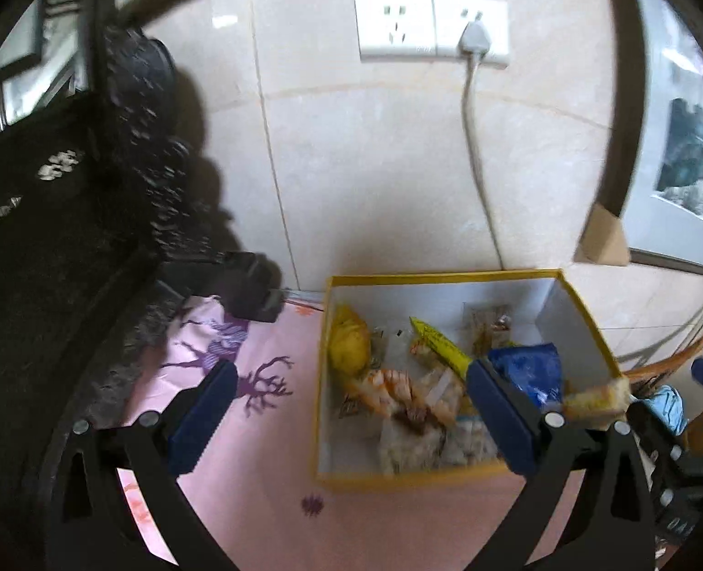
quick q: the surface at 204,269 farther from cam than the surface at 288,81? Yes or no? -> Yes
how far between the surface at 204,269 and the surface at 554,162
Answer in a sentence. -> A straight line from the surface at 204,269 to the surface at 554,162 would be 52.1 centimetres long.
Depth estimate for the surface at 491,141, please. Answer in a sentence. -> In this image, the depth of the surface at 491,141 is roughly 27.9 centimetres.
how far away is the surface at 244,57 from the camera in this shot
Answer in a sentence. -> The camera is separated from the surface at 244,57 by 24.7 centimetres.
